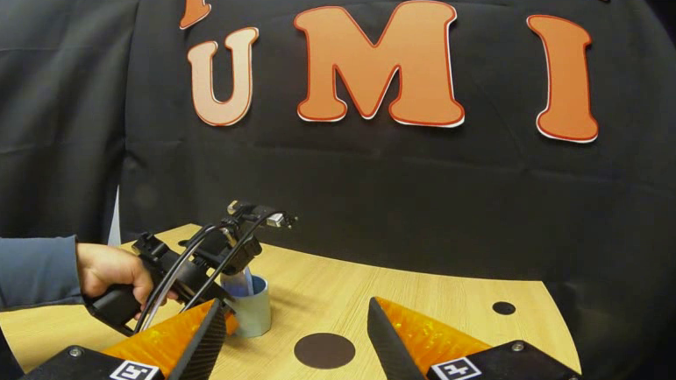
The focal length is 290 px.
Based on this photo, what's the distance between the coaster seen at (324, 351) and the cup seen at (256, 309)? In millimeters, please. approx. 126 millimeters
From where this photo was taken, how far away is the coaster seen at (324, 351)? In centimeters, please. approx. 35.1 centimeters
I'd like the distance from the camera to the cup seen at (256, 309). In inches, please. approx. 14.2 inches
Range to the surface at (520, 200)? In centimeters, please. approx. 48.2 centimeters
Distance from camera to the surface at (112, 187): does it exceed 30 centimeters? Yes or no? yes
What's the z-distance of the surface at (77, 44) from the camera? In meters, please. approx. 0.499 meters
